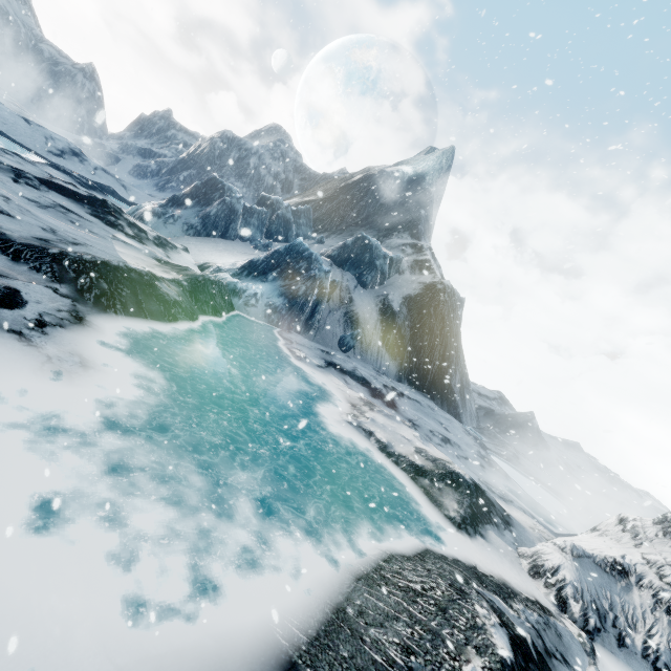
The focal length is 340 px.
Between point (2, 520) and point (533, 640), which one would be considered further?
point (533, 640)

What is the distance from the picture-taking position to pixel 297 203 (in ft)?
148

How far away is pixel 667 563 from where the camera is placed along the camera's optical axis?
32.2 ft

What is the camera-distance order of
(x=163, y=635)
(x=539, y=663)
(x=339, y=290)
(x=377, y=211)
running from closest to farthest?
(x=163, y=635) < (x=539, y=663) < (x=339, y=290) < (x=377, y=211)

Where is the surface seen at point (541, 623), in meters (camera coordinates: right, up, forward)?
(4.19, -5.85, 6.82)

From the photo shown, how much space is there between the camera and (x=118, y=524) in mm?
4391

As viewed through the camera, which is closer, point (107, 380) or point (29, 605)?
point (29, 605)

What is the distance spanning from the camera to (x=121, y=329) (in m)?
9.23

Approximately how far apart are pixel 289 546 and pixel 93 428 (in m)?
3.84

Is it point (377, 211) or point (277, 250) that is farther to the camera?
point (377, 211)

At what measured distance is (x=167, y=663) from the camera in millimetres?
3273

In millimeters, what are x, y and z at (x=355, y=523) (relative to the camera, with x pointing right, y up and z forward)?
(442, -4069, 7254)

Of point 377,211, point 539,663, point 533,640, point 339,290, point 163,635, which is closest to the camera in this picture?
point 163,635

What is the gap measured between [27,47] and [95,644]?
122m

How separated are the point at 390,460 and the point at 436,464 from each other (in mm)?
1895

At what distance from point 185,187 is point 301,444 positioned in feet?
239

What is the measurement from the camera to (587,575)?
9195mm

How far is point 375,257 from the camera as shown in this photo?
106ft

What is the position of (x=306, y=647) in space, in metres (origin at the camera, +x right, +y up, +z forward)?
(-0.34, -3.68, 3.95)

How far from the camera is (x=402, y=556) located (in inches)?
261

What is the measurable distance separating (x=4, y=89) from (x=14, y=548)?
106 meters

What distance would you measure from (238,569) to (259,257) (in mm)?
22063

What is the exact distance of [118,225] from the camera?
18797 millimetres
